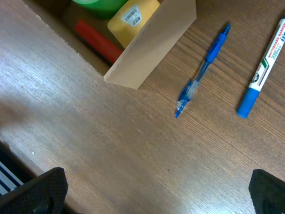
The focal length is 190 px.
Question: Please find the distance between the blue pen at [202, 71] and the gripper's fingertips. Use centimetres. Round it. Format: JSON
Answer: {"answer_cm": 20}

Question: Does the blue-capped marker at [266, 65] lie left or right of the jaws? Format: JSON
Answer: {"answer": "right"}

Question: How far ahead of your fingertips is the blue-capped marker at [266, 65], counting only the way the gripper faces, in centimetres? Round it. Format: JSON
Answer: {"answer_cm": 17}

